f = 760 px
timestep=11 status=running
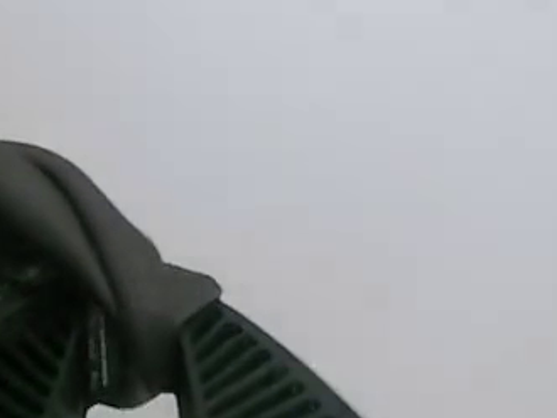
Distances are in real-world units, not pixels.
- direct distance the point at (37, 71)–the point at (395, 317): 157 mm
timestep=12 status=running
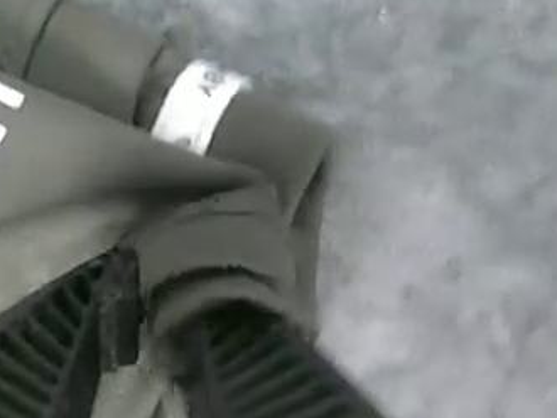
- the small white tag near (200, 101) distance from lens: 130 mm
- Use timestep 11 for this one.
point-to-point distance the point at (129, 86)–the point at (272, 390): 188 mm
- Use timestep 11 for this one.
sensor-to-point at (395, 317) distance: 279 mm
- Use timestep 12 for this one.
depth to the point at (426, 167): 157 mm
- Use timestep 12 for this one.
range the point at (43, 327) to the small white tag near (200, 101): 47 mm
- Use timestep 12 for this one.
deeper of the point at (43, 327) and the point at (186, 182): the point at (186, 182)
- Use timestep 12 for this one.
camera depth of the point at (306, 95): 149 mm
